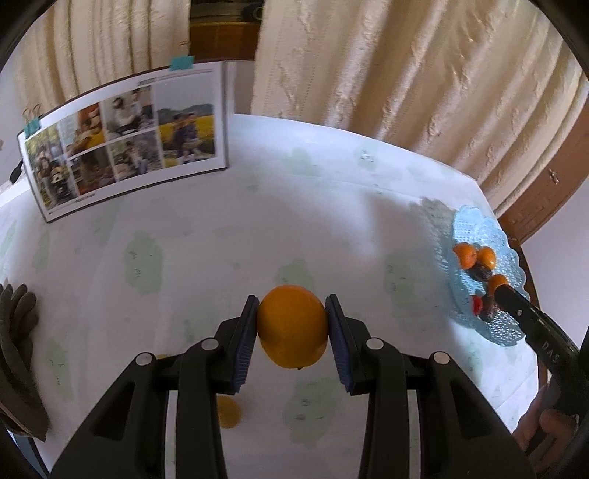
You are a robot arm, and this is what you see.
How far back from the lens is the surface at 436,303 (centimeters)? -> 23.1cm.
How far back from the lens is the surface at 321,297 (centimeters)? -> 21.2cm.
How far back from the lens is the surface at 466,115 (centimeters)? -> 49.9cm.
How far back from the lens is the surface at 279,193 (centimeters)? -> 27.0cm.
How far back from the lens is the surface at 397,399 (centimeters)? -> 4.9cm.
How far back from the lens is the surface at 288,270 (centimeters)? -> 22.1cm.
